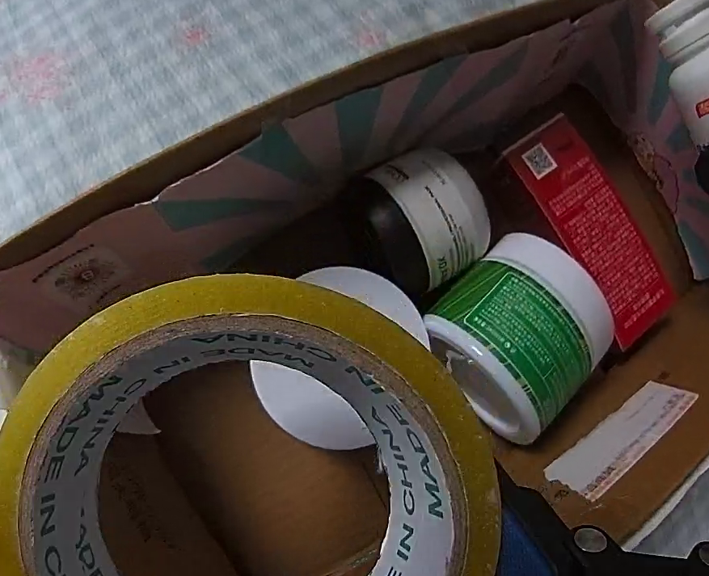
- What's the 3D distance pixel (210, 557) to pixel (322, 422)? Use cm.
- 7.8 cm
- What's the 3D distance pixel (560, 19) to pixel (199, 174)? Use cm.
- 15.6 cm
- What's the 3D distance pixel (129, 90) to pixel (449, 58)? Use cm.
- 17.4 cm
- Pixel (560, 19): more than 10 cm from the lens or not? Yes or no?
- Yes
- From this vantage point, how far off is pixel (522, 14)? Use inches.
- 6.2 in
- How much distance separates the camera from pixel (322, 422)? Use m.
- 0.175 m
